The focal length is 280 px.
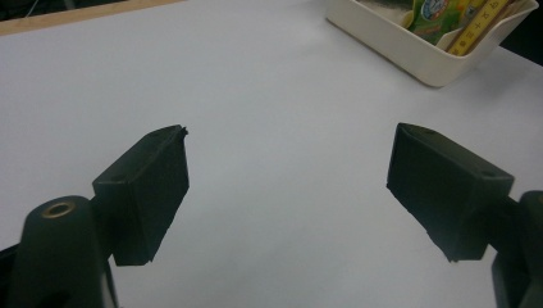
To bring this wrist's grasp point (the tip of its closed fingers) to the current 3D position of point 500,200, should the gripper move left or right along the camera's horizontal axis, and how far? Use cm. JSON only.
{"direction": "right", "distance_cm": 5.4}

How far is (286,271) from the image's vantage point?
193 millimetres

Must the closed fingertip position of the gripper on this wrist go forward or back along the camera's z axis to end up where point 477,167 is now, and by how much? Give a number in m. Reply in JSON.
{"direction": "back", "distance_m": 0.034}

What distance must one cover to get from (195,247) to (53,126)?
174mm

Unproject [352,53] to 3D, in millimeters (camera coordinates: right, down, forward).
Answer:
(114, -141, 389)

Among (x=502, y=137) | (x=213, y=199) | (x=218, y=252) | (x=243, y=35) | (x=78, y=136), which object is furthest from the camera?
(x=243, y=35)

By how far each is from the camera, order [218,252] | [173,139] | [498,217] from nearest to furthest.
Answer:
[498,217], [173,139], [218,252]

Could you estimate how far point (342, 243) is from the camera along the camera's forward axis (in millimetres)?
211

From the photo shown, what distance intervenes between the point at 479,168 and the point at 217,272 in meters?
0.164

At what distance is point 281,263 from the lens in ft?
0.642

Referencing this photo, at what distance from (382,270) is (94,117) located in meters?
0.279

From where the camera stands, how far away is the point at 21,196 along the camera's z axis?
201 millimetres

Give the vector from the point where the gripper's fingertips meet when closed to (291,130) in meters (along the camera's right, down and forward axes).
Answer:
(0.015, -0.019, 0.172)

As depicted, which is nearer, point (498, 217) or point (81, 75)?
point (498, 217)

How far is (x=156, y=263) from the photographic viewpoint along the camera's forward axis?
185 millimetres

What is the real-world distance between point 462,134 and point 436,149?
28.3cm

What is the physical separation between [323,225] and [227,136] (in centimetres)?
11.9

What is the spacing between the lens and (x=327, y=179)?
24.8cm

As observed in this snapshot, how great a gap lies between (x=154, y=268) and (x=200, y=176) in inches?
3.06

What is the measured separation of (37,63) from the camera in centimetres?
29.3

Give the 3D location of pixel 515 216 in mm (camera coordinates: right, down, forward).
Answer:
(58, 15, 66)

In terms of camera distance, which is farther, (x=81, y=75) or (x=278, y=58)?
(x=278, y=58)

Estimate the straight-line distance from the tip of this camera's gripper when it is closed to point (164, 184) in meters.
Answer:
0.046

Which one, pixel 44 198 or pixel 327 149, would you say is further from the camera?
pixel 327 149

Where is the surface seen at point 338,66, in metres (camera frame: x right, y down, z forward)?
(0.088, -0.116, 0.364)

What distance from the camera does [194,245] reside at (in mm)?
196

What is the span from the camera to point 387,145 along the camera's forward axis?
0.284 metres
